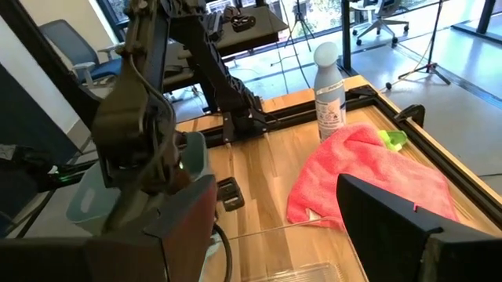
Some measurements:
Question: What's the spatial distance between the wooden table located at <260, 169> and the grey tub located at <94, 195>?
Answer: around 36.1 cm

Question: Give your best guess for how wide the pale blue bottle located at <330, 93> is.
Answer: around 5.5 cm

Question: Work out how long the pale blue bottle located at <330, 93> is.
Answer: around 17.8 cm

